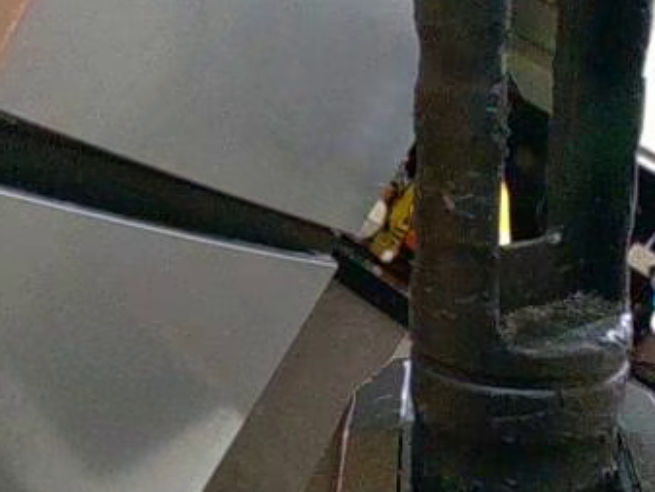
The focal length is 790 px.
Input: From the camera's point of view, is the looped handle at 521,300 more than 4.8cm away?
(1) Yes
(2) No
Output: (1) Yes
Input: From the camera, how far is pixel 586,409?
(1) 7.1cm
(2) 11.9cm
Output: (1) 7.1cm
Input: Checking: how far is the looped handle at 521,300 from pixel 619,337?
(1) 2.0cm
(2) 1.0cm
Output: (2) 1.0cm
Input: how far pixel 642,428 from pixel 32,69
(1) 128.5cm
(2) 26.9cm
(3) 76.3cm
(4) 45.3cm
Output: (4) 45.3cm
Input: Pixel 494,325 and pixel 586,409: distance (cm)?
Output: 1.2cm
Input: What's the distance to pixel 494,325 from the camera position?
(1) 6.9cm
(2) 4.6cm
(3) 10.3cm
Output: (1) 6.9cm
